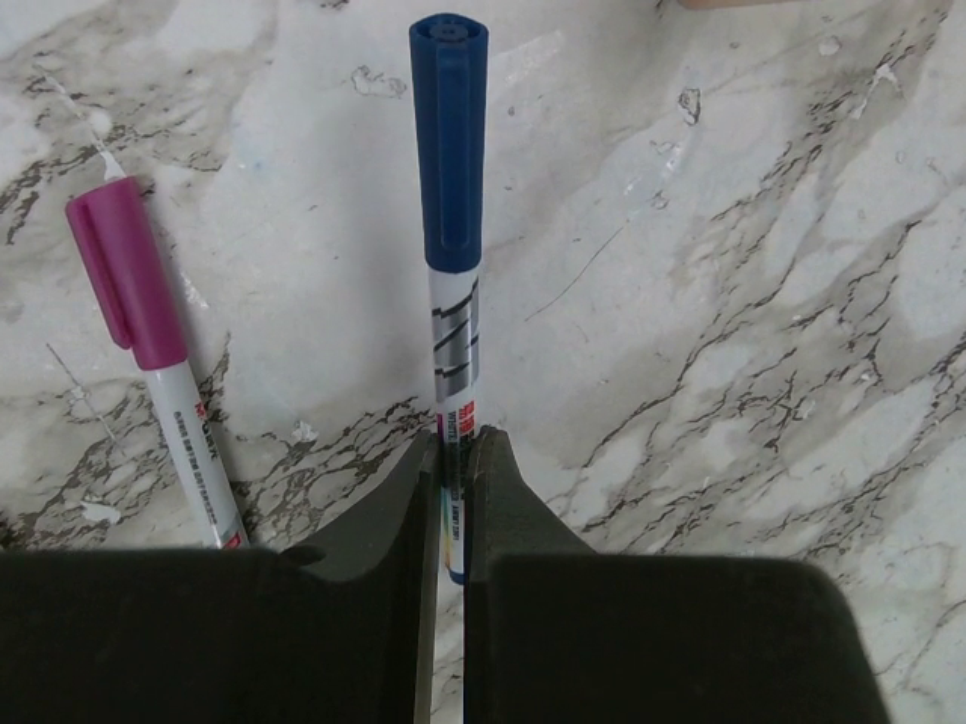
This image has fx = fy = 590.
Could you check which is nearer to the camera, the purple cap seen at x=106, y=217 or the blue cap seen at x=447, y=44?

The blue cap

I need the length of the purple cap seen at x=106, y=217. Use centimetres. A rough figure will do.

4 cm

